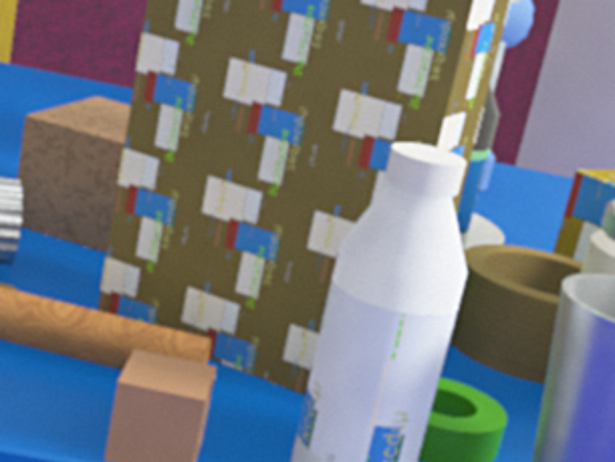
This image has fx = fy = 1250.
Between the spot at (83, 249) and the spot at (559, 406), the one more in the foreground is the spot at (559, 406).
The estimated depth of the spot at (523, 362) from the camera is 698 mm.
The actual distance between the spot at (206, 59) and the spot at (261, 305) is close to 122 mm.
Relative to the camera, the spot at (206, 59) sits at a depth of 605 mm.
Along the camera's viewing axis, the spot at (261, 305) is 617 mm out.
